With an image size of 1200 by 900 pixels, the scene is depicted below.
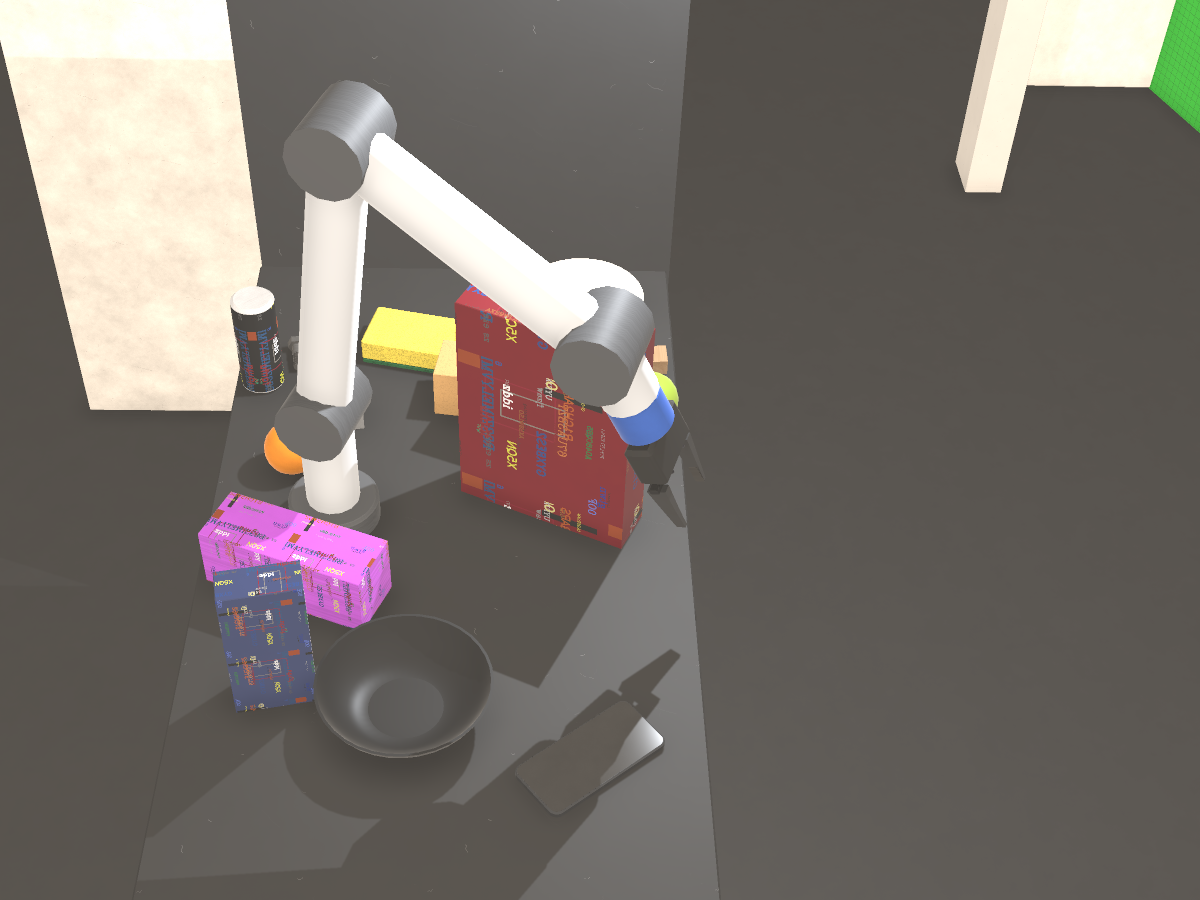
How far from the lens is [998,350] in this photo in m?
3.60

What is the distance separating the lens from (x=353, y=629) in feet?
5.68

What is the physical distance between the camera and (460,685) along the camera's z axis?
1.73 metres

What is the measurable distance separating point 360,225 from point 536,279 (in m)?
0.19

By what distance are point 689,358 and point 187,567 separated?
115.1cm

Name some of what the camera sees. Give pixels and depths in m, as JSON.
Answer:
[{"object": "box", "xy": [265, 635], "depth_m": 1.632}]

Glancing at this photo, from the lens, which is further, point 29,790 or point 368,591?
point 29,790

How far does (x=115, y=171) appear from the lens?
2.96m

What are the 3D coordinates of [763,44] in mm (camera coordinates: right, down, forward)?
(448, -1110, 4510)

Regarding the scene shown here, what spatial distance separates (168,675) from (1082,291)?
2189 millimetres

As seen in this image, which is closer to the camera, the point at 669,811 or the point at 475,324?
the point at 669,811

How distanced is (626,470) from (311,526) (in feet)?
1.14

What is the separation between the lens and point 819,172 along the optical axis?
13.357 ft

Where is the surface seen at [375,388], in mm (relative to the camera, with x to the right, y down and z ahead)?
(-283, -77, 2075)

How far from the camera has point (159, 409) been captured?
336.3 centimetres

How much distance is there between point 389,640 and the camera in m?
1.75

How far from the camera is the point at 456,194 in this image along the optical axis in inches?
60.52

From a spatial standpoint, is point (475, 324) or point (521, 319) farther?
point (475, 324)
